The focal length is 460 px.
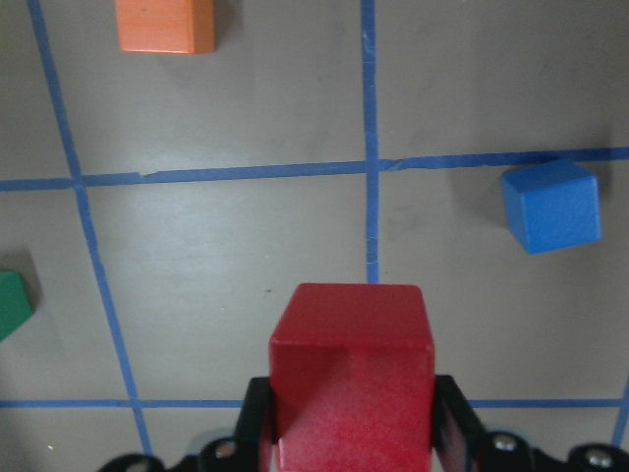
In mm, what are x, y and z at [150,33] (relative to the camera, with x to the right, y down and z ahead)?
(-105, -128, 288)

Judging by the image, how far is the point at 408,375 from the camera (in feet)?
0.450

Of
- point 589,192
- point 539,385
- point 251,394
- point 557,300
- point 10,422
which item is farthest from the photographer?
point 10,422

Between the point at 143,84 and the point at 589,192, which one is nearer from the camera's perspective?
the point at 589,192

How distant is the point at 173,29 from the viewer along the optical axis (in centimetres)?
28.6

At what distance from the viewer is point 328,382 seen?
141 mm

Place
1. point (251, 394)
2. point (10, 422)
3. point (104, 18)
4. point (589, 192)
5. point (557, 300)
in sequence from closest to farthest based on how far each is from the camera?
1. point (251, 394)
2. point (589, 192)
3. point (104, 18)
4. point (557, 300)
5. point (10, 422)

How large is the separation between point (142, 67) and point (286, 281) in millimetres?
207

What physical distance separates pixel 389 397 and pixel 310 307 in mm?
41

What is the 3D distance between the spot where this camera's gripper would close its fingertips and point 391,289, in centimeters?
4.4

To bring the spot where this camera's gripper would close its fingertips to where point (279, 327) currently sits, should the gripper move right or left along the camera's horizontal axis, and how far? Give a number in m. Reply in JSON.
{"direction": "left", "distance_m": 0.024}

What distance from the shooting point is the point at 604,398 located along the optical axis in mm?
429

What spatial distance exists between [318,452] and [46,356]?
0.416m

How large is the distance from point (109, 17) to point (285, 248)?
21.9 cm

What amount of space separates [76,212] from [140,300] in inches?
3.76

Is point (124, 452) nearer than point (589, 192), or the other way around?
point (589, 192)

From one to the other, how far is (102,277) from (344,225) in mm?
226

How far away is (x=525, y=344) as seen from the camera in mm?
412

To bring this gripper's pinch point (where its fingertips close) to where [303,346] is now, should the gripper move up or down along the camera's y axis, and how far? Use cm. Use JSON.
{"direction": "up", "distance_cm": 2.4}

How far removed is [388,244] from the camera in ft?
1.259

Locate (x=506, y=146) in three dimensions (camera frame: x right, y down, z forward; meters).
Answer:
(0.144, -0.068, 0.346)

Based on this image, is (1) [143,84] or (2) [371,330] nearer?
(2) [371,330]

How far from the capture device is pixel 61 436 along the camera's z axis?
0.499 m

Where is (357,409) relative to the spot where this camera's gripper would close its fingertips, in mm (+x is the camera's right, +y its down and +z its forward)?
(1, -4, -18)

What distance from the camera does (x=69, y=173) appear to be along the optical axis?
380mm

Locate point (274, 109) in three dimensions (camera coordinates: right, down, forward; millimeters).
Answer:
(-32, -96, 348)

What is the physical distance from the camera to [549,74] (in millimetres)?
324
